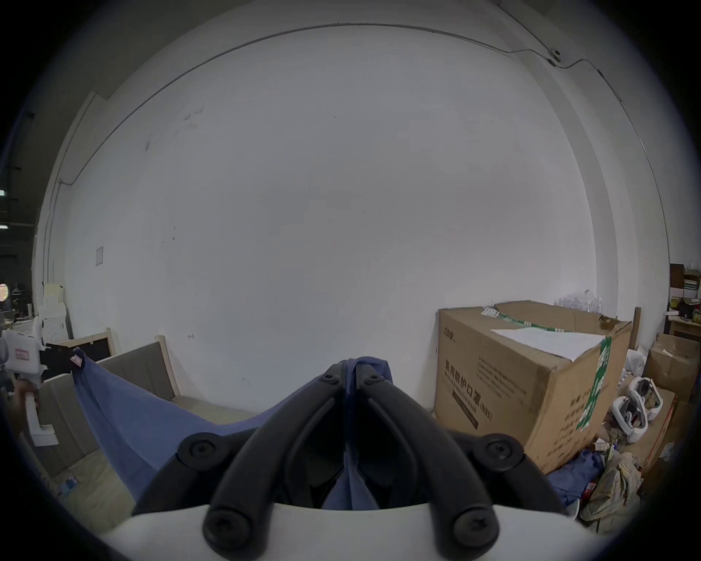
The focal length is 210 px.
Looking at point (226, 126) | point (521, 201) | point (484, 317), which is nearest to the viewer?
point (484, 317)

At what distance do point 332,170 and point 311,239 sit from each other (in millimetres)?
326

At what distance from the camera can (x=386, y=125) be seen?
81.2cm

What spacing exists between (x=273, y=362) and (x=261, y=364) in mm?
66

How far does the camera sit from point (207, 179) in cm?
85.6

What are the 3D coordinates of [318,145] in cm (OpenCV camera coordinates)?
(-14.8, -63.4, 83.1)

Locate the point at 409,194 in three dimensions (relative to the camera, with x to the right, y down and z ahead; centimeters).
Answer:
(25.7, -37.3, 82.4)

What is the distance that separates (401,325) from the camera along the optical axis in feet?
2.80

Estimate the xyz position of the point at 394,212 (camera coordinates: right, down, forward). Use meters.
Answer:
(0.185, -0.292, 0.831)

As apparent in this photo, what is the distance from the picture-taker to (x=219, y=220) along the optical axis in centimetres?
86.2

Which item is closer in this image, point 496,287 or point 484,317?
point 484,317

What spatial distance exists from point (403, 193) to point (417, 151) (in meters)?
0.24

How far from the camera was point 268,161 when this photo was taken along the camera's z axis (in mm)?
843

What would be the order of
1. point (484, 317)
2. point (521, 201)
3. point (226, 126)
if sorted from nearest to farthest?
point (484, 317) < point (521, 201) < point (226, 126)

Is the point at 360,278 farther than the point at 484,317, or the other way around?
the point at 360,278

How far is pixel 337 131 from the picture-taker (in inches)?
32.45

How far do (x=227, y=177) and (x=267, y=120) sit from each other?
0.38m

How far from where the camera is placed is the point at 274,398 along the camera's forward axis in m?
0.89

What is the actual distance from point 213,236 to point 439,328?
1.15 meters

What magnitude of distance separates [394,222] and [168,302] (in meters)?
1.29

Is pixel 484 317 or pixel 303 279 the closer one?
pixel 484 317

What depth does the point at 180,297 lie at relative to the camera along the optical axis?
0.89 metres

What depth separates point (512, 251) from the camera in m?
0.81
